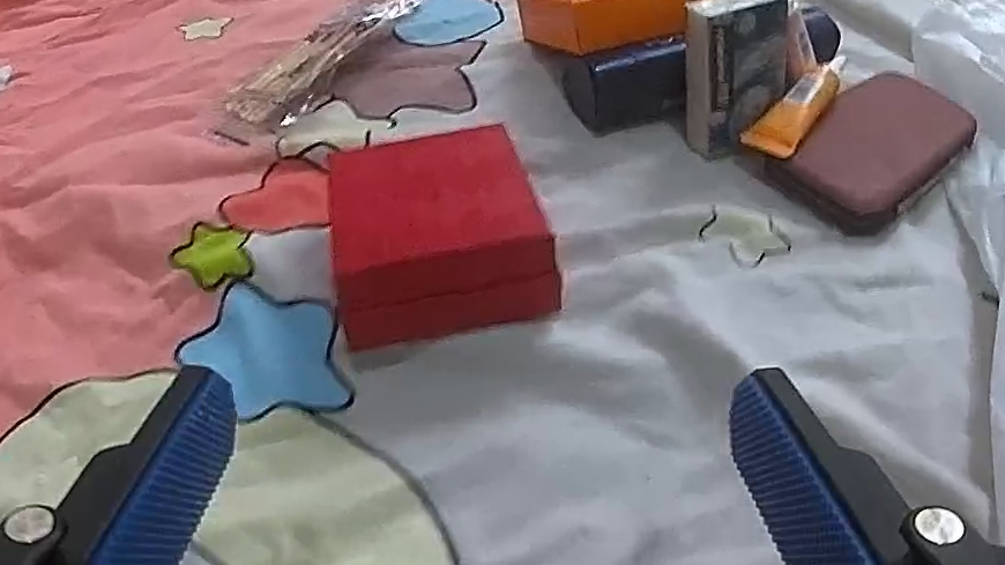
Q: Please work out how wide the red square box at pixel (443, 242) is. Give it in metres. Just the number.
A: 0.07
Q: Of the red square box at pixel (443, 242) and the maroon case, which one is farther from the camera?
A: maroon case
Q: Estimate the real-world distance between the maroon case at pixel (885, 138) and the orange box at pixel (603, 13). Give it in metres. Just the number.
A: 0.13
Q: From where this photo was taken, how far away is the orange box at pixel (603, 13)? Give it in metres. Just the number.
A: 0.29
